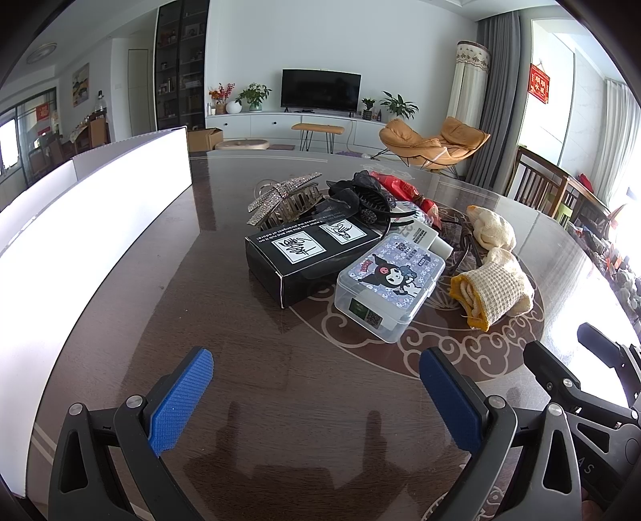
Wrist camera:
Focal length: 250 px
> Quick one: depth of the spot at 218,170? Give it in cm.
About 41.6 centimeters
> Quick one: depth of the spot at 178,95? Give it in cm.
About 216.6 centimeters
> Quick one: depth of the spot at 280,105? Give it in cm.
About 237.7 centimeters
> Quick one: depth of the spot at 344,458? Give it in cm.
About 11.0 centimeters
